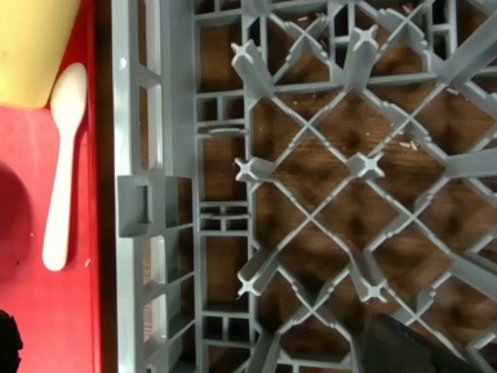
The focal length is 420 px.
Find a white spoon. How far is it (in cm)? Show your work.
Location: (69, 97)
Edges: (56, 270), (71, 64)
Size in pixels = √((71 - 56)² + (270 - 64)²) = 207 px
True size ≈ 15.7 cm
Distance = focal length × true size / size in pixels = 420 × 15.7 / 207 = 31.9 cm
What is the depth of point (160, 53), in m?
0.231
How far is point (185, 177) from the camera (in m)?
0.279
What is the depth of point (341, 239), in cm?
24.8
